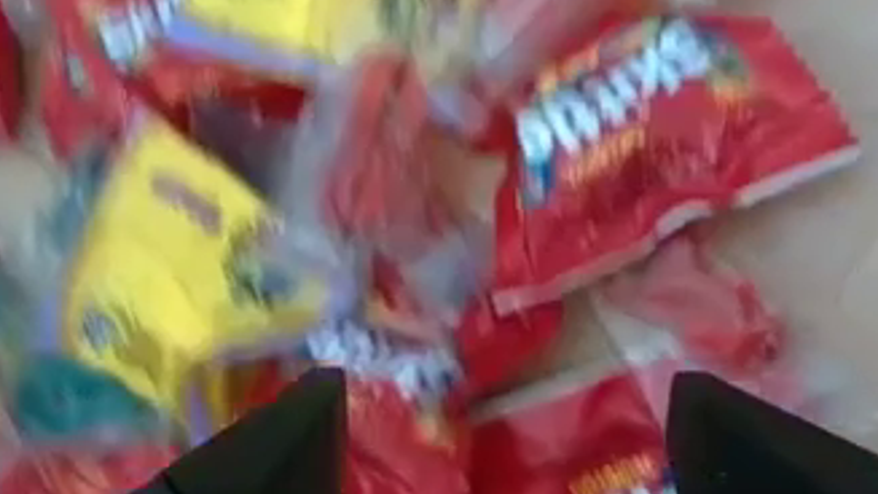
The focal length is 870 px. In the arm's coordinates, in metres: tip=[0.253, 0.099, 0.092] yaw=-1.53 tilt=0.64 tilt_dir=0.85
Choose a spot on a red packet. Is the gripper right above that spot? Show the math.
Red packet: at (680, 122)
Going straight down, the gripper lands at: (675, 356)
Gap right in the picture ≈ 0.002 m
Gap up in the picture ≈ 0.051 m
Picture right, in the arm's axes = (cos(yaw), sin(yaw)) = (cos(-1.53), sin(-1.53)) = (0.041, -0.999)
Picture up, in the arm's axes = (-sin(yaw), cos(yaw)) = (0.999, 0.041)
Move = gap right * picture right + gap up * picture up = 0.002 * (0.041, -0.999) + 0.051 * (0.999, 0.041) = (0.051, 0.000) m
New position = tip + move = (0.253, 0.099) + (0.051, 0.000) = (0.304, 0.099) m
Length of the move = sqrt(0.051^2 + 0.000^2) = 0.051 m
Lined up (within 0.02 m)? 0.051 >= 0.02, so no
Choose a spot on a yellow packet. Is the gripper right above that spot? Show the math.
Yellow packet: at (191, 291)
Going straight down, the gripper lands at: (675, 356)
Gap right in the picture ≈ -0.123 m
Gap up in the picture ≈ 0.016 m
Picture right, in the arm's axes = (cos(yaw), sin(yaw)) = (cos(-1.53), sin(-1.53)) = (0.041, -0.999)
Picture up, in the arm's axes = (-sin(yaw), cos(yaw)) = (0.999, 0.041)
Move = gap right * picture right + gap up * picture up = -0.123 * (0.041, -0.999) + 0.016 * (0.999, 0.041) = (0.011, 0.124) m
New position = tip + move = (0.253, 0.099) + (0.011, 0.124) = (0.264, 0.223) m
Length of the move = sqrt(0.011^2 + 0.124^2) = 0.124 m
Lined up (within 0.02 m)? 0.124 >= 0.02, so no
